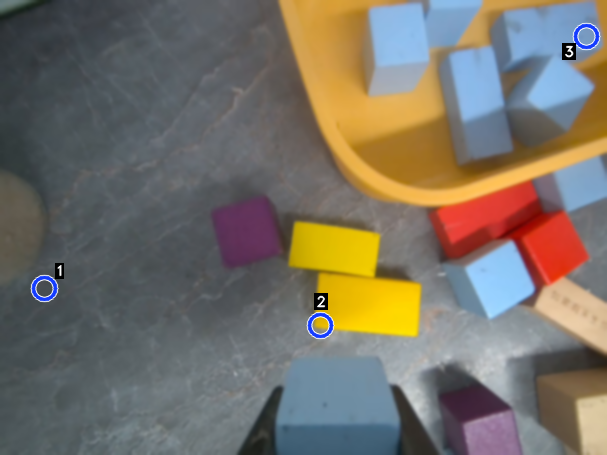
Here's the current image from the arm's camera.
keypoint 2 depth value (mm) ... 158
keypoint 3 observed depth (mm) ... 156
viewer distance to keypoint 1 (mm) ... 181
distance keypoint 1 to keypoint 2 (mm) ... 159
